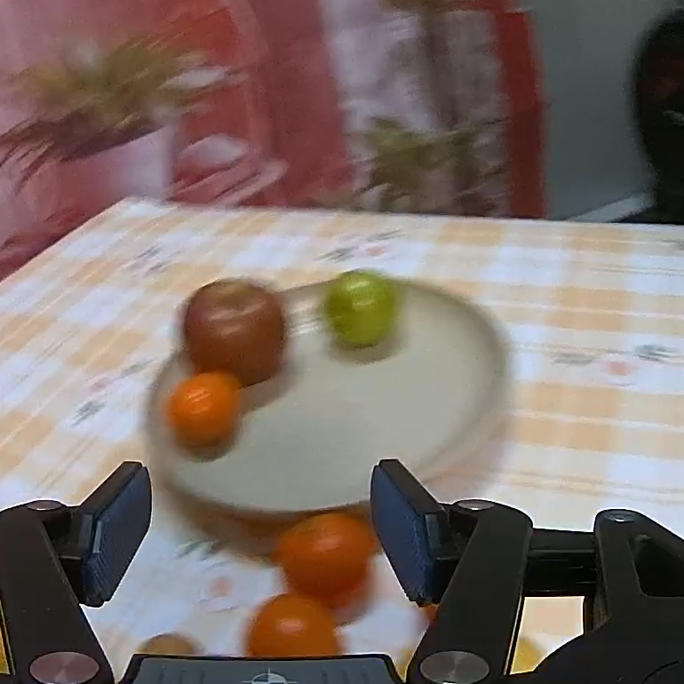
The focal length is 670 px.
Input: Moving the center of a region of interest from the red apple at (234, 321) over to the green apple at (362, 305), is the horizontal move to the right or left?
Output: right
Input: Trimming a strip off just one side edge, which side, left or right, would you crop to cut out the red apple at (234, 321) but keep the green apple at (362, 305)?
Output: left
